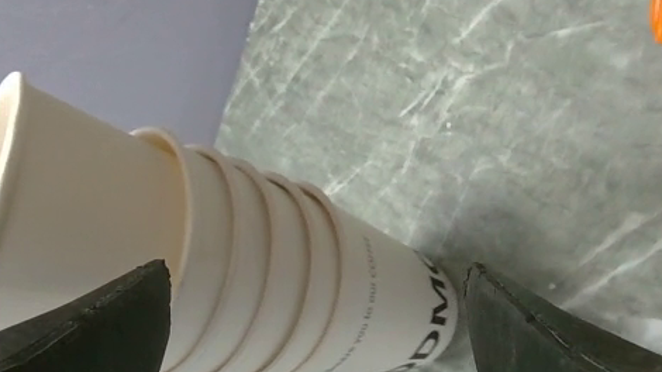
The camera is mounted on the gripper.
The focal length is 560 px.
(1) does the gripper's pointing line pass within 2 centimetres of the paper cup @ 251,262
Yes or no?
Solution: no
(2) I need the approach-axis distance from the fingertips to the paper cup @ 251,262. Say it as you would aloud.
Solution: two centimetres
